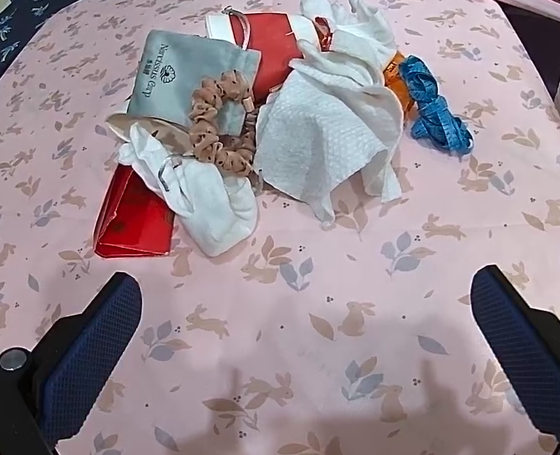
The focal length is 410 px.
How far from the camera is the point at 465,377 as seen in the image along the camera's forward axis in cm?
21.0

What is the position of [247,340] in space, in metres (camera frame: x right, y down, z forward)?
(-0.020, 0.069, 0.241)

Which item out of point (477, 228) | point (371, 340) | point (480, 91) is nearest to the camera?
point (371, 340)

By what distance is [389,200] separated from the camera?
27.6cm

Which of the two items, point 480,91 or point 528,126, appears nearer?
point 528,126

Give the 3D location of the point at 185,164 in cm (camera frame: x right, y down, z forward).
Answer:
(-6.3, -4.0, 26.2)

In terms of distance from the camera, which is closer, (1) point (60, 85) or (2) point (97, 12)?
(1) point (60, 85)

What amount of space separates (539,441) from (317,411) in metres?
0.135

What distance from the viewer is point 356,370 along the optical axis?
0.734 ft

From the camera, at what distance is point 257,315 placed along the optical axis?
24.8 cm

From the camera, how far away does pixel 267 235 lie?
0.276 metres

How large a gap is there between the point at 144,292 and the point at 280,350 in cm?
10.0

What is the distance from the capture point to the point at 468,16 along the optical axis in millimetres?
372

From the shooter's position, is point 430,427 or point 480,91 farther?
point 480,91

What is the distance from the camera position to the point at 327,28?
292 millimetres

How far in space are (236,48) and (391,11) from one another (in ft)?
0.714

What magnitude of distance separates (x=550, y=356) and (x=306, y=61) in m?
0.264

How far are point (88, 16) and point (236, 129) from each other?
400 millimetres

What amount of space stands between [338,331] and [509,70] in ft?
0.956

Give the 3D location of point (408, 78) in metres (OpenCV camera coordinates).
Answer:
(0.100, -0.113, 0.286)

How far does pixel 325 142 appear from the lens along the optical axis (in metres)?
0.247

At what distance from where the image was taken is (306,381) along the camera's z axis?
224mm

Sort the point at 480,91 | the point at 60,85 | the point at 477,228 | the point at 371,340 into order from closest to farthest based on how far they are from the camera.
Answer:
the point at 371,340, the point at 477,228, the point at 480,91, the point at 60,85
